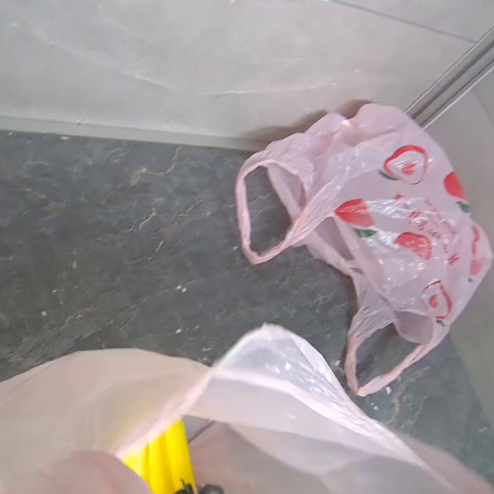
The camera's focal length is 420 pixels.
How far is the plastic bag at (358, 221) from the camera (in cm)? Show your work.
Real span ~ 35.3 cm
Endpoints: (290, 135), (446, 332)
Span in the image = sqrt((446 - 290)**2 + (332 - 135)**2) = 251 px
Distance from the camera = focal length * real span / span in the image = 420 * 35.3 / 251 = 59.1 cm
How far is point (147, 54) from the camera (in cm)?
51.9
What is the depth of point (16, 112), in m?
0.539
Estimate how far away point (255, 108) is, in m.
0.654
